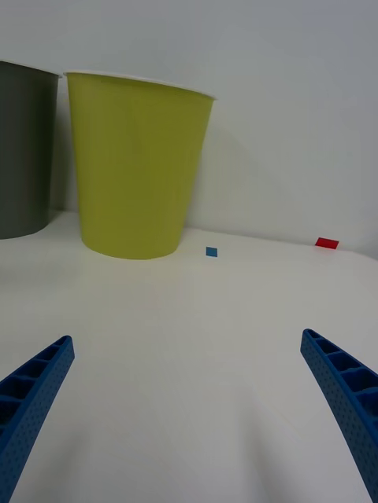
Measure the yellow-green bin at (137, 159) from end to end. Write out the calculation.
Actual size ~ 22.8 cm
Edges: (109, 254), (141, 79)
Apparent size = sqrt((141 - 109)**2 + (254 - 79)**2) = 178 px
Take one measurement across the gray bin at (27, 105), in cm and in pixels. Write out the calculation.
Actual size ~ 22.5 cm
Edges: (29, 67), (29, 233)
Apparent size = 233 - 67 = 166 px
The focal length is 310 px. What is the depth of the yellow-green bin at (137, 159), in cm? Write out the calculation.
Distance = focal length * actual size / apparent size = 310 * 22.8 / 178 = 39.7 cm
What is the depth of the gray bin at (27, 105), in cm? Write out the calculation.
Distance = focal length * actual size / apparent size = 310 * 22.5 / 166 = 42.0 cm
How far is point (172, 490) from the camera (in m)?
0.177
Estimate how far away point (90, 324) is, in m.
0.299
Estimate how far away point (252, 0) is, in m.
0.451
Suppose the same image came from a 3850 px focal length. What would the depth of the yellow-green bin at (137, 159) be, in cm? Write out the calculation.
Distance = focal length * actual size / apparent size = 3850 * 22.8 / 178 = 493.1 cm
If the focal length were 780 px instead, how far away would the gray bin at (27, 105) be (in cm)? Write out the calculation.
Distance = focal length * actual size / apparent size = 780 * 22.5 / 166 = 105.7 cm
